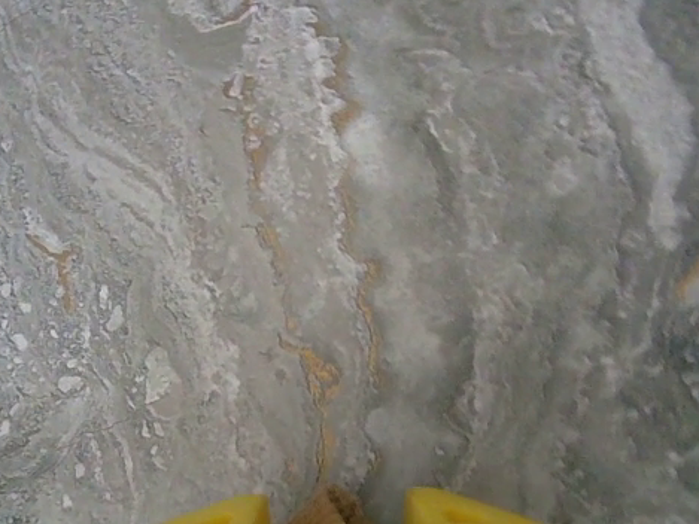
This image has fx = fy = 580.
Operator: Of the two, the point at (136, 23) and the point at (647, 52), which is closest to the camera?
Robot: Should be the point at (647, 52).
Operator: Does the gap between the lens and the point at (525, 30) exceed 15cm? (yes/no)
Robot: no
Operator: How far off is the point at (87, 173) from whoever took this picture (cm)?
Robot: It's roughly 12.8cm from the lens.
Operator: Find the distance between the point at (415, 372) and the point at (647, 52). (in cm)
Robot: It comes to 7.1cm.
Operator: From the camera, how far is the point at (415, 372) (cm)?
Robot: 10.5cm.
